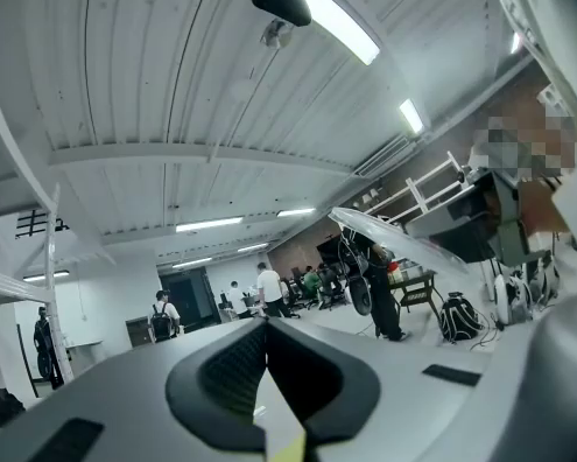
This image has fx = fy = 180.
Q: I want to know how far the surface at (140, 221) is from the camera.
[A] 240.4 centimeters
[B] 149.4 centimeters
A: [A] 240.4 centimeters
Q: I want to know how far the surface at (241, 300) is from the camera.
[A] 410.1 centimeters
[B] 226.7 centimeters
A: [A] 410.1 centimeters
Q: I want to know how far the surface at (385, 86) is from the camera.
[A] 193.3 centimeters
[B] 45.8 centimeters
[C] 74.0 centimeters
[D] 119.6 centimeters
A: [A] 193.3 centimeters
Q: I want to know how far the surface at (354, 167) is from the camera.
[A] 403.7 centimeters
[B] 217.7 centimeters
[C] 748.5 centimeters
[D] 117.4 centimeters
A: [A] 403.7 centimeters
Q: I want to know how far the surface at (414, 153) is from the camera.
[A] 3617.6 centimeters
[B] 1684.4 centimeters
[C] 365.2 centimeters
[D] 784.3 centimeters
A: [C] 365.2 centimeters
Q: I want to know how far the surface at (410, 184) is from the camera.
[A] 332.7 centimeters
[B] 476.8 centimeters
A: [A] 332.7 centimeters
